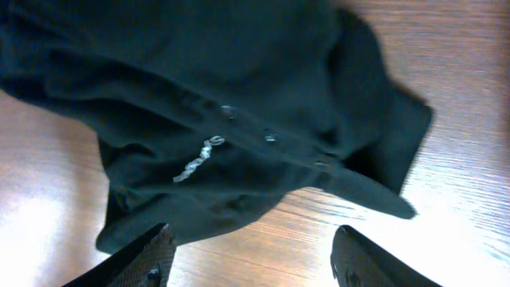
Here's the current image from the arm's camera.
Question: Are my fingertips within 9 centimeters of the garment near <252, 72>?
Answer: no

